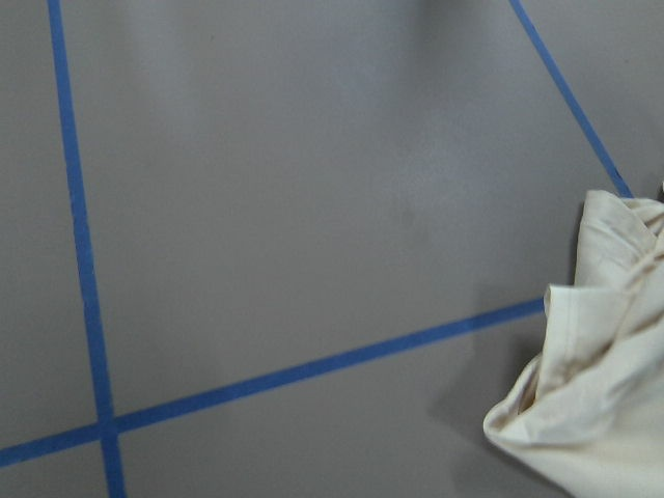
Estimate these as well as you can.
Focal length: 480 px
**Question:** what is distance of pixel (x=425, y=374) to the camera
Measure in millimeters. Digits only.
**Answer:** 312

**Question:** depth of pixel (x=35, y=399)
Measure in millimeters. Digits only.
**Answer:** 287

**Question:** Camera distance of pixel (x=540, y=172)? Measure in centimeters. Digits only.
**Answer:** 37.8

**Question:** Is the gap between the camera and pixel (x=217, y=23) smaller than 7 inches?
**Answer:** No

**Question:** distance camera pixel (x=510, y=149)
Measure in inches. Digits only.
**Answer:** 15.1

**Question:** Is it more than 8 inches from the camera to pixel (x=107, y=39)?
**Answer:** Yes

